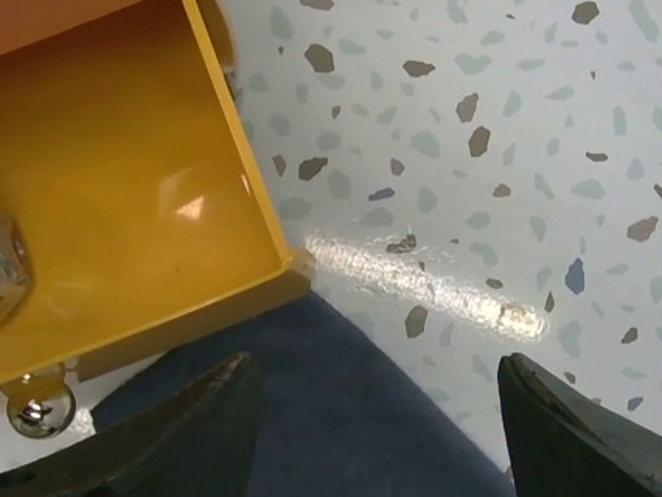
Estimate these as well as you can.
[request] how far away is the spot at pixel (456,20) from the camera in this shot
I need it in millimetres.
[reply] Around 393 mm.
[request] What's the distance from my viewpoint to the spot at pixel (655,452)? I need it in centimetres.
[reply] Its depth is about 8.0 cm.
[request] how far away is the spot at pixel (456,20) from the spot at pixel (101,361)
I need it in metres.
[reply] Estimated: 0.294 m.
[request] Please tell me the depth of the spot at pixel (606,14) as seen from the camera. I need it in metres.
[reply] I'd estimate 0.389 m.
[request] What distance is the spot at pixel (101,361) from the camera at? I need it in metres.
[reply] 0.244 m.
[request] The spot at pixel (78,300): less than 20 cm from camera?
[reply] no
